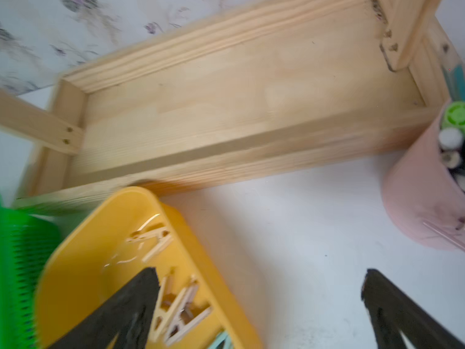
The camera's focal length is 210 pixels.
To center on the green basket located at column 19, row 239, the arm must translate left.
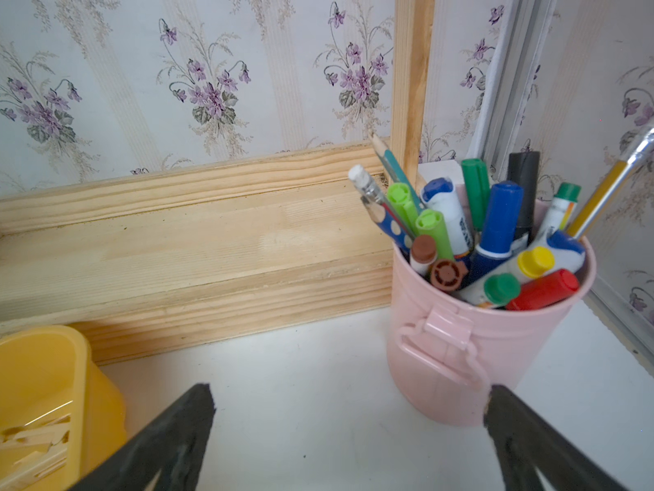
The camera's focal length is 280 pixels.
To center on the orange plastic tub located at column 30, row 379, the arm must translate left.
